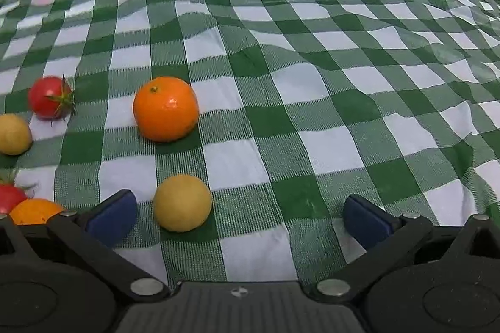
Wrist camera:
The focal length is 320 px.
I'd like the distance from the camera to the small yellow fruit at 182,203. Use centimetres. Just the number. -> 13.5
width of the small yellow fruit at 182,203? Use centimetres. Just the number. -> 2.7
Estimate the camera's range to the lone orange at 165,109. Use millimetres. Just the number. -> 170
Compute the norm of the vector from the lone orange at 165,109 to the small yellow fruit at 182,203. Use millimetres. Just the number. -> 57
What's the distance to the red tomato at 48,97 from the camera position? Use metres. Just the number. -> 0.183
